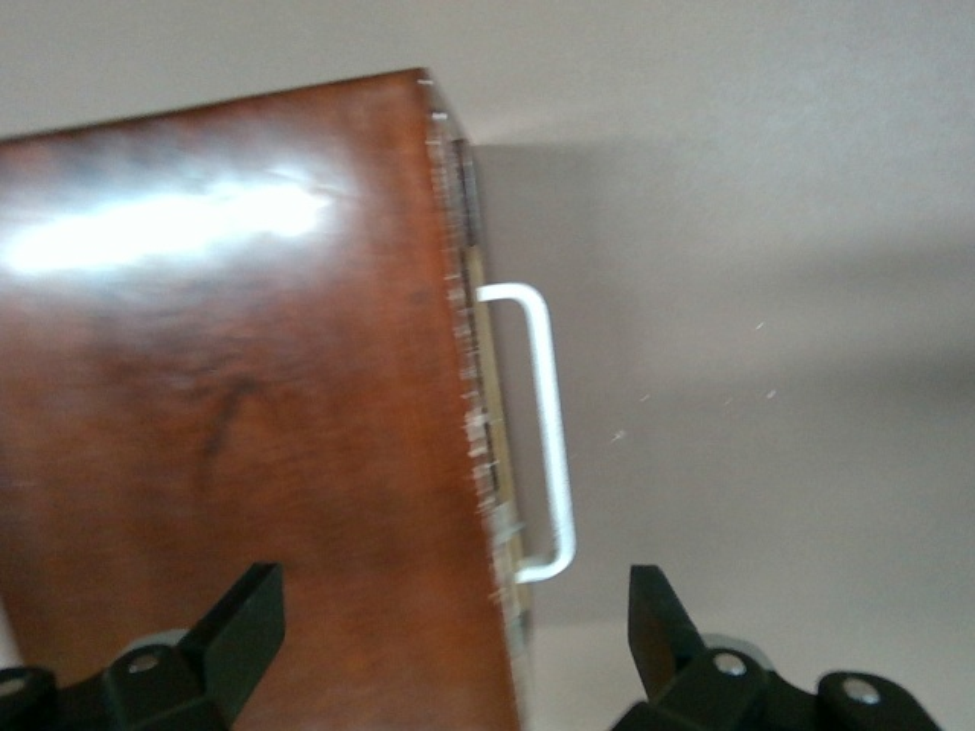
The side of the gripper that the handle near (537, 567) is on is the right.
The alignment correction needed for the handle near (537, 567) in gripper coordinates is 0.035 m right and 0.064 m down.
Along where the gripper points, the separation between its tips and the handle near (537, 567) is 0.167 m.
